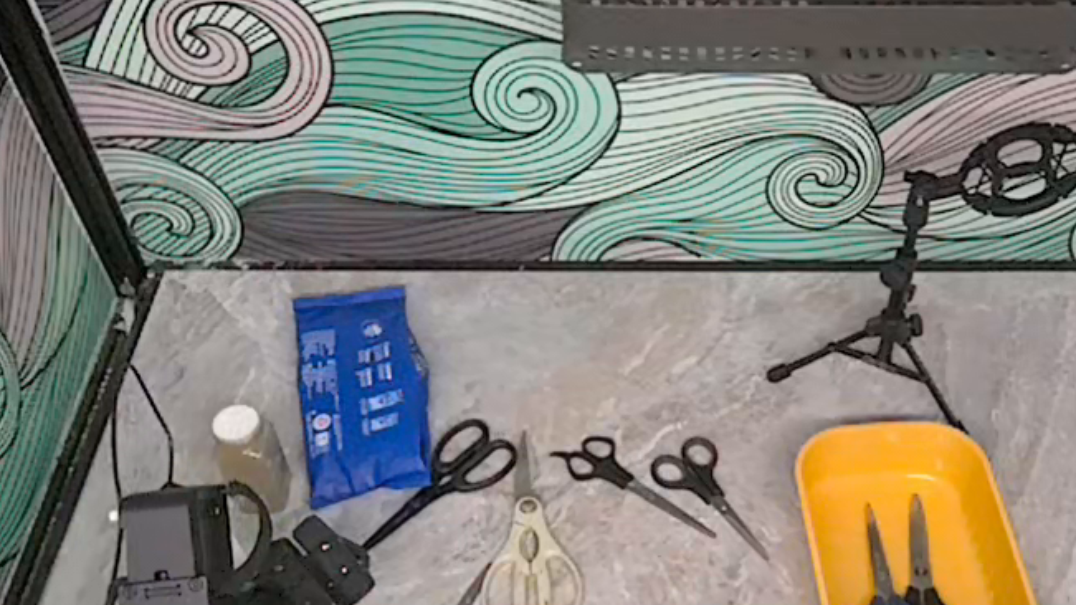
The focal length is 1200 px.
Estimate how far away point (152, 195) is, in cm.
121.2
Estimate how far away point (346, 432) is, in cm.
107.0
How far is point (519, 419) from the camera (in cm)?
111.8
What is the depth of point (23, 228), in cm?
108.7
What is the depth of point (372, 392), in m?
1.08
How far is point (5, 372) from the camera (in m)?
1.06
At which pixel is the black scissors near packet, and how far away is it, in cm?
(465, 458), 107.8 cm
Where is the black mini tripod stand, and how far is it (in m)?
(1028, 169), 0.920 m
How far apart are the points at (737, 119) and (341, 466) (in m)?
0.49
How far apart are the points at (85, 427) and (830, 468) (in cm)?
71.8
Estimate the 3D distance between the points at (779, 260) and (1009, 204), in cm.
37.4
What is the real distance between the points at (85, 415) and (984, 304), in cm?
90.3
